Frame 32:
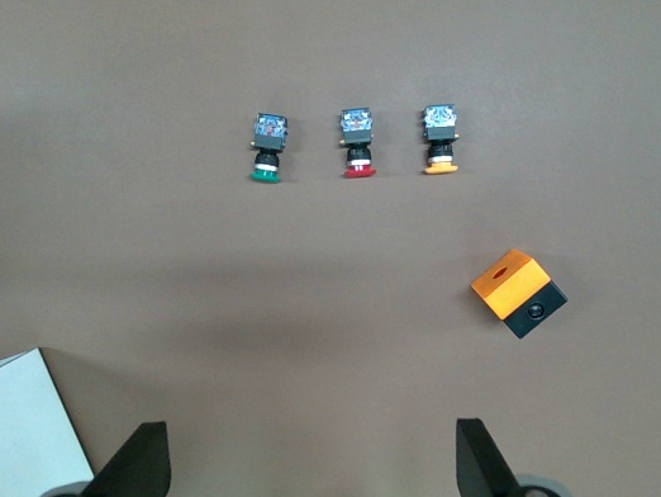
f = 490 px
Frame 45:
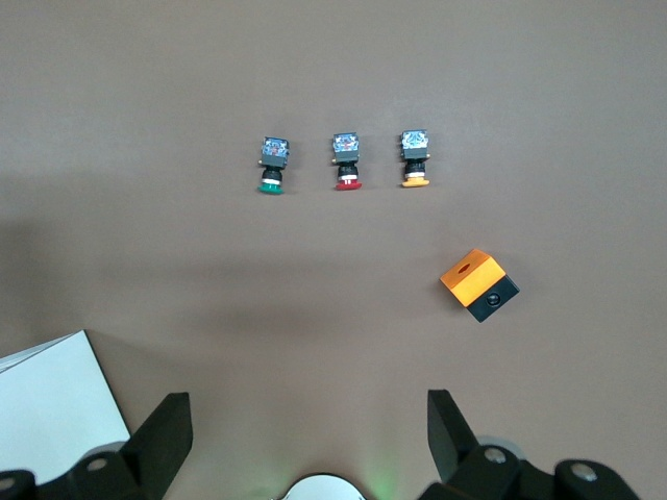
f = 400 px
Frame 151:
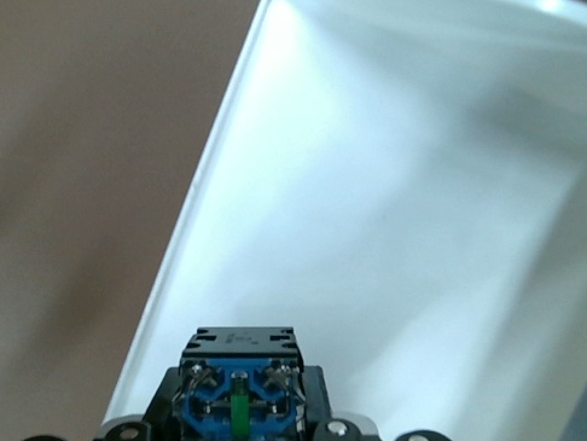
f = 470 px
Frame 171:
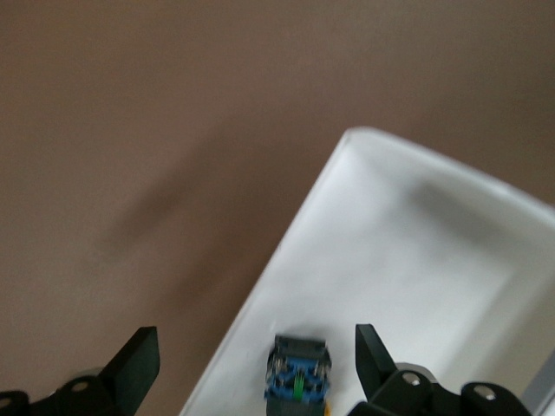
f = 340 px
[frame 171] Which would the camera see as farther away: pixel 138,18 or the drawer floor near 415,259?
Probably pixel 138,18.
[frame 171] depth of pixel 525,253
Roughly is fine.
24 cm from the camera.
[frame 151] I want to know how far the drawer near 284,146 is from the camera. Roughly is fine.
Maybe 16 cm.
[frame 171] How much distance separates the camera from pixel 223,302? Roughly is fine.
Pixel 223,302 sits about 44 cm away.
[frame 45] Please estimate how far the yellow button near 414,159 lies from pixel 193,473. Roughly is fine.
Approximately 65 cm.
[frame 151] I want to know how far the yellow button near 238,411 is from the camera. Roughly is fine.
The depth is 12 cm.
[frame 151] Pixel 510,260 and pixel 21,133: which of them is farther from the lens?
The farther one is pixel 21,133.
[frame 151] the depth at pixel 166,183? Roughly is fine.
Close to 39 cm.
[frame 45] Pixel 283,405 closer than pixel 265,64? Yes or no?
No
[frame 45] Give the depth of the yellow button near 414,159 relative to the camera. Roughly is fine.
Estimated at 58 cm.
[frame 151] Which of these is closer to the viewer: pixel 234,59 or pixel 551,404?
Pixel 551,404 is nearer the lens.
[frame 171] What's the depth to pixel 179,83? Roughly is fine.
It's roughly 41 cm from the lens.
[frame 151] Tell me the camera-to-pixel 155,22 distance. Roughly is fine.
It's roughly 37 cm from the lens.
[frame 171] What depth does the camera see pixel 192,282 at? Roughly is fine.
43 cm from the camera.
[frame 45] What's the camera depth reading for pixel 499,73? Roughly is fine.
Close to 57 cm.
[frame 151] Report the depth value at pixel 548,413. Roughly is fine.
19 cm.
